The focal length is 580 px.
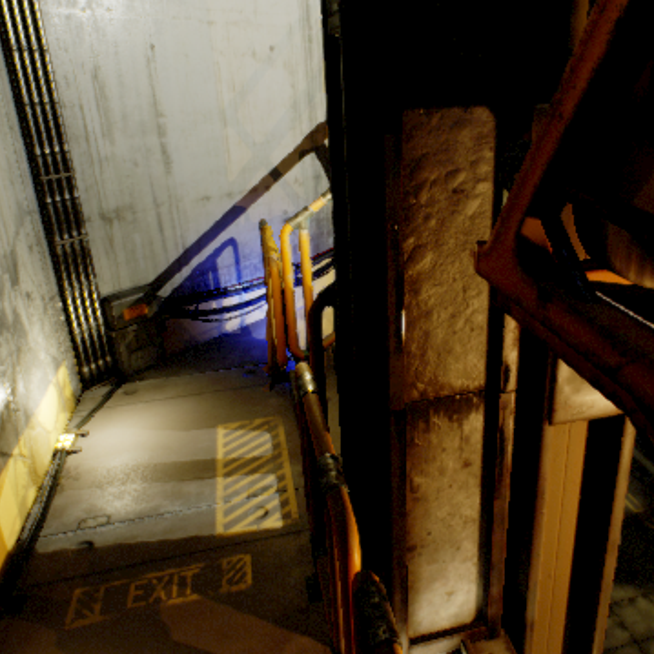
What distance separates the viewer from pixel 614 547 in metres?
2.93

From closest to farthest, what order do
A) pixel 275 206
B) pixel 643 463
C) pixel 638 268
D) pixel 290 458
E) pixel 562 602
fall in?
pixel 638 268 < pixel 562 602 < pixel 290 458 < pixel 275 206 < pixel 643 463

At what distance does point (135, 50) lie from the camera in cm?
533

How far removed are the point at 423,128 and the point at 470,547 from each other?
2.00m

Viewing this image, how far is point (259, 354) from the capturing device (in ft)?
20.8

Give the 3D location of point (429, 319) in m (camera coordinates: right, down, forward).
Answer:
(0.42, -0.04, 2.32)

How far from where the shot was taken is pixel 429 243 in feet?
7.17

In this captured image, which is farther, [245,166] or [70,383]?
[245,166]

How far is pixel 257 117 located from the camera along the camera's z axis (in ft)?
21.0

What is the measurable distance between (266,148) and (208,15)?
4.80 ft

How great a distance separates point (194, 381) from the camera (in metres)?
5.88

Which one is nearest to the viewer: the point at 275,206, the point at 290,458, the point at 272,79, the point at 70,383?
the point at 290,458

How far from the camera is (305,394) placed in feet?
9.45

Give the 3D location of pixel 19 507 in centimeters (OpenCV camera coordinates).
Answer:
(-201, 117, 422)

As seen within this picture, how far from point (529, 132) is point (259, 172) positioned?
4960mm

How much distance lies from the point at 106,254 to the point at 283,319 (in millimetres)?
1876

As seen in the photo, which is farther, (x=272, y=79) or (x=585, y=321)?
(x=272, y=79)

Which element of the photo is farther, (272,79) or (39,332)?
(272,79)

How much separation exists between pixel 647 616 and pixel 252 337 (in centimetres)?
847

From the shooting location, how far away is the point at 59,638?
341 cm

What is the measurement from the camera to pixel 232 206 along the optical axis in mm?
6500

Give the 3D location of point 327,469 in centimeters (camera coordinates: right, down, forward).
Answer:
(1, 54, 233)

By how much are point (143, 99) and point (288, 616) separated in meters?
4.54
